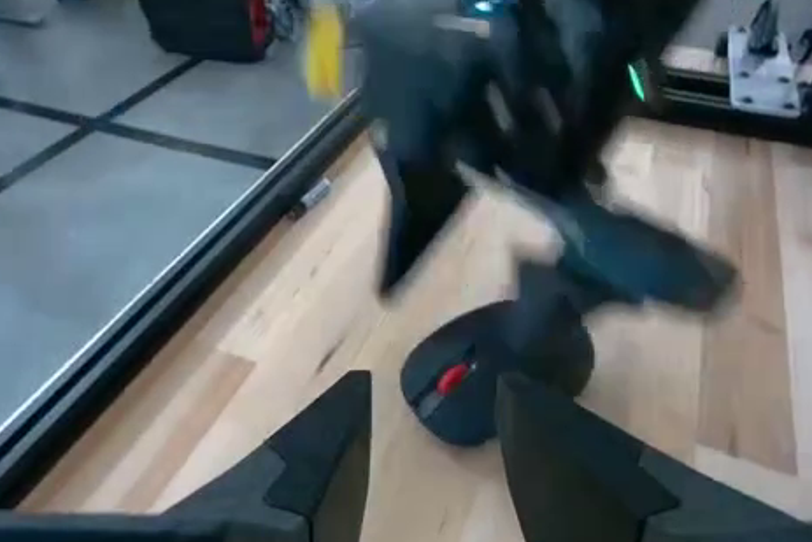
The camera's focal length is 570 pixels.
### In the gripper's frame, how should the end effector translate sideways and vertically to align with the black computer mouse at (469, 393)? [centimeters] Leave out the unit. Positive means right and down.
[3.0, 7.6]

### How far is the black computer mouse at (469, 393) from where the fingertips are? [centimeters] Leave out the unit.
15.7

